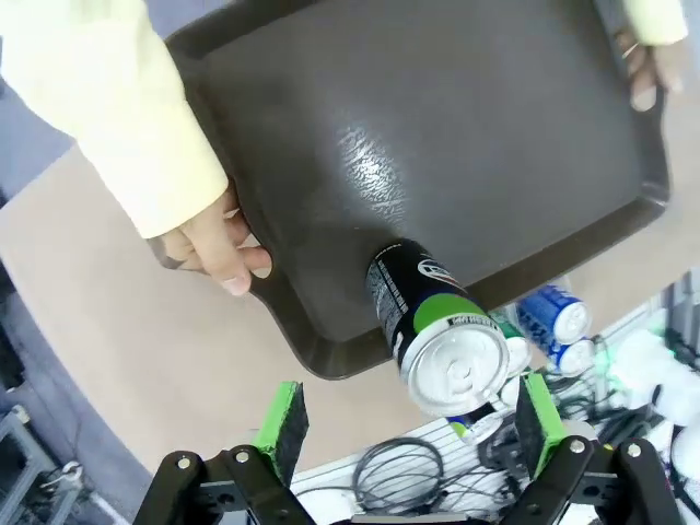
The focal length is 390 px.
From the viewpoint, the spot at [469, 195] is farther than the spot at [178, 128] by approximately 9.8 cm.
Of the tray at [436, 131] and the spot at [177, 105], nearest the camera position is the spot at [177, 105].
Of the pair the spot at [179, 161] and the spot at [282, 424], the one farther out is the spot at [179, 161].
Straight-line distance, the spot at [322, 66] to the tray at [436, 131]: 9.5 cm.
